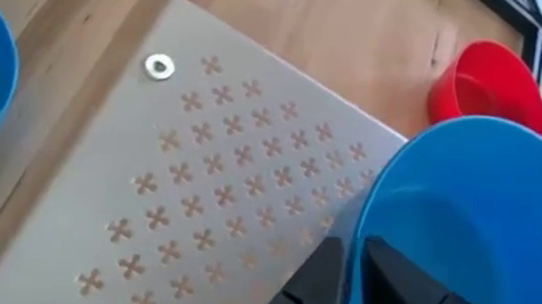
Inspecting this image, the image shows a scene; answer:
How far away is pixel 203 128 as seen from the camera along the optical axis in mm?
143

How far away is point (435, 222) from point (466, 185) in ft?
0.060

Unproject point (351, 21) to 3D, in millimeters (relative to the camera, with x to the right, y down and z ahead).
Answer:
(72, -114, 383)

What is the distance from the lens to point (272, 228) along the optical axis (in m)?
0.142

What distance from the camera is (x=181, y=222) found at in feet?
0.439

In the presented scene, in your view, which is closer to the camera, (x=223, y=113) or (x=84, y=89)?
(x=223, y=113)

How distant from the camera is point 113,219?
0.130 meters

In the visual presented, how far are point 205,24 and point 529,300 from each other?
0.532ft

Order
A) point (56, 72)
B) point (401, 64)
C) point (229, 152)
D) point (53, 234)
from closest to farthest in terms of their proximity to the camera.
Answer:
1. point (53, 234)
2. point (229, 152)
3. point (56, 72)
4. point (401, 64)

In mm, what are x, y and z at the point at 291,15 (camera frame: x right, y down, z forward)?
(18, -112, 363)

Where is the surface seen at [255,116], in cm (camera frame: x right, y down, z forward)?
(-0.5, -1.2, 15.2)

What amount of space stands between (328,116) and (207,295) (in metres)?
0.077

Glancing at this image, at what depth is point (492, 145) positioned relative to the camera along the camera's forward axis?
0.140 meters

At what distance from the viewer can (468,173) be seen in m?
0.148

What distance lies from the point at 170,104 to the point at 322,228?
6.5cm

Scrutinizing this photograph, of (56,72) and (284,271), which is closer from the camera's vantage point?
(284,271)

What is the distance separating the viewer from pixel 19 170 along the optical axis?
0.265 metres

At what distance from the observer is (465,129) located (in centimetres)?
13.4

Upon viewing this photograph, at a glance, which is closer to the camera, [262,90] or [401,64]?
[262,90]

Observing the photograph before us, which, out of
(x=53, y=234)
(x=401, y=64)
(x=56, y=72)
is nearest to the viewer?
(x=53, y=234)

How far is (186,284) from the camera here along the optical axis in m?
0.130

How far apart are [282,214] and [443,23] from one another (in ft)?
1.177

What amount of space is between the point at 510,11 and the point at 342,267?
18.44 inches
